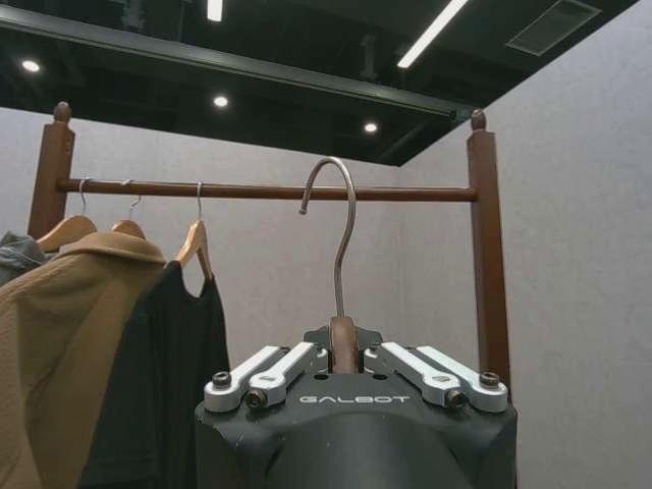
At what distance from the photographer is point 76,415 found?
489 millimetres

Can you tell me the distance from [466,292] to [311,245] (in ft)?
3.138

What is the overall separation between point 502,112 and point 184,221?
1664 mm

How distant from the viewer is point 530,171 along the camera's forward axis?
148.4 centimetres

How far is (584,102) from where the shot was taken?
1.278 m

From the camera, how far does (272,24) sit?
430.5cm

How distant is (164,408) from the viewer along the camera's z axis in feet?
1.560

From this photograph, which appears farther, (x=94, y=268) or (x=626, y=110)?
(x=626, y=110)

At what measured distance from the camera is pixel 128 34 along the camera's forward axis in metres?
3.574

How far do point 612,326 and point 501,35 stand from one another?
11.448ft

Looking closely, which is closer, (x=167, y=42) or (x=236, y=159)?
(x=236, y=159)

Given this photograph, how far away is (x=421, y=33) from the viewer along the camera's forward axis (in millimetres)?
3622

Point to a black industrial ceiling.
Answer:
(256, 60)

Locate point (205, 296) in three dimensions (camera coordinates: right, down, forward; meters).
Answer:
(-0.215, 0.092, 0.735)

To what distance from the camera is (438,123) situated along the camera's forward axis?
5217 mm

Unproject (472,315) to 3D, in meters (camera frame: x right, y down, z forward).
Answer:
(0.709, 0.324, 1.883)

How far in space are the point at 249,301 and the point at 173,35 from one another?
125.46 inches

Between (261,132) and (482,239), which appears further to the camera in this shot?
(261,132)
